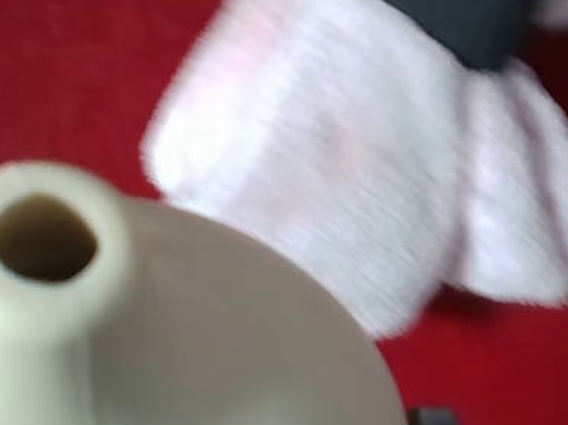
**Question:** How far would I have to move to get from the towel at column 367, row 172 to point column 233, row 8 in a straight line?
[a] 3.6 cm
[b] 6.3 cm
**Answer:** b

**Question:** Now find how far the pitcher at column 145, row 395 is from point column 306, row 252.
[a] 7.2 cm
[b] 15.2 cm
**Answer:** b

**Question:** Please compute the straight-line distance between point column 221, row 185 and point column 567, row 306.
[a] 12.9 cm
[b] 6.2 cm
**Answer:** a

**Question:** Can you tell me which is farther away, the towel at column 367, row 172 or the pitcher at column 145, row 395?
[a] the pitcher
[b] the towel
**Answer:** b

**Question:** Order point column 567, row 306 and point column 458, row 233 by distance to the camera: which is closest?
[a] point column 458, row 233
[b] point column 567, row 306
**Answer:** a

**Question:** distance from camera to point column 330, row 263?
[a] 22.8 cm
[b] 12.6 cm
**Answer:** a

